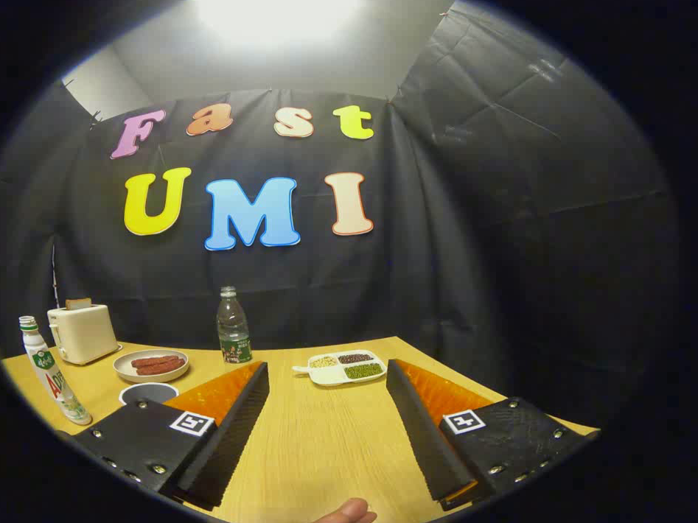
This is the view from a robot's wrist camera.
the table @ x=310, y=444 depth estimate - 0.200 meters.
estimated depth of pixel x=419, y=267 - 0.835 meters.
the white divided tray @ x=340, y=367 z distance from camera - 0.422 meters.
